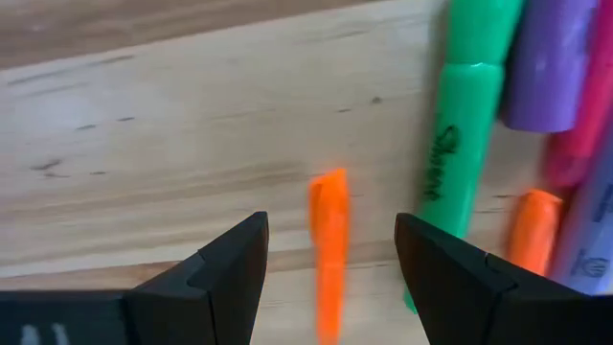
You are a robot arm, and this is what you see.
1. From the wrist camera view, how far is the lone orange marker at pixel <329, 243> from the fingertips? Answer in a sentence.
The straight-line distance between the gripper tips and the lone orange marker at pixel <329, 243> is 0.009 m.
